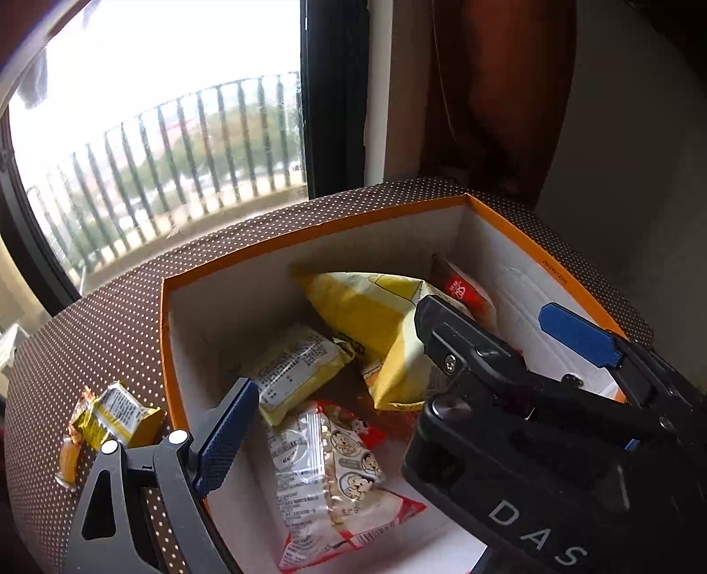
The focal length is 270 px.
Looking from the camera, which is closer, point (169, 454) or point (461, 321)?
point (169, 454)

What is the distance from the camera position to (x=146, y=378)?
9.18 inches

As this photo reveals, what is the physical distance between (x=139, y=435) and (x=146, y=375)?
0.081 metres

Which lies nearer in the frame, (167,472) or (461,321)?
(167,472)

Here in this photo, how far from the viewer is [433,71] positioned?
1.290 feet

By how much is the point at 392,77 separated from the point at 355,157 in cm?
20.9

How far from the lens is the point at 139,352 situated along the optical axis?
253 mm

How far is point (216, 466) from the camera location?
64 millimetres

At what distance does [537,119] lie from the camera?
13.89 inches

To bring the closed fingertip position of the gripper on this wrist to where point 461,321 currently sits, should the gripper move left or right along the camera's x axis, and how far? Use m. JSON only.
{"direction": "right", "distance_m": 0.037}

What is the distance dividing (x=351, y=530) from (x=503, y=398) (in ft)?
0.513

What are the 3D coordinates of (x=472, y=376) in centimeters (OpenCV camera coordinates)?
(3.5, 2.3, 7.9)

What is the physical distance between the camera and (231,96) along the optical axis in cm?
36.3

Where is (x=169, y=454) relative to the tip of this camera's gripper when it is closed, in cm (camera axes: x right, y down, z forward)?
(-5.1, 0.6, -7.8)

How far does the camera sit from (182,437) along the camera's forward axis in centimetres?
6.3

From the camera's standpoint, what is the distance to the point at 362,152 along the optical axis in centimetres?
54.6

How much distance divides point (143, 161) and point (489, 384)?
0.614 meters

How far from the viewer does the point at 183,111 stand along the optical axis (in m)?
0.336

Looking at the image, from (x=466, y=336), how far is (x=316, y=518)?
0.163 meters

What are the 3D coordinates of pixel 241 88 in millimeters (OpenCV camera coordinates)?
(-221, -400, 361)

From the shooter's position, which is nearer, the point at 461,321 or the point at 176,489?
the point at 176,489

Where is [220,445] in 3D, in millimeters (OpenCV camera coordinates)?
(-43, 43, 68)

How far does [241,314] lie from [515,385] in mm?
251

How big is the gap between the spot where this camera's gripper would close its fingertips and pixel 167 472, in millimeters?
97
